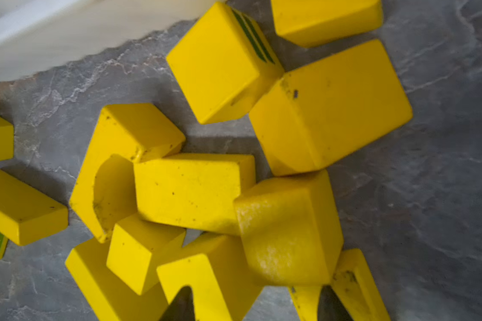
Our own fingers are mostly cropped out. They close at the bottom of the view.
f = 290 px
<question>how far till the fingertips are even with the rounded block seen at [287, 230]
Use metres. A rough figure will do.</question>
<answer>Estimated 0.01 m.</answer>
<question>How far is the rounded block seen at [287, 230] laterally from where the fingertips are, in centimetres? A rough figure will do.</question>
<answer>1 cm right, approximately.</answer>
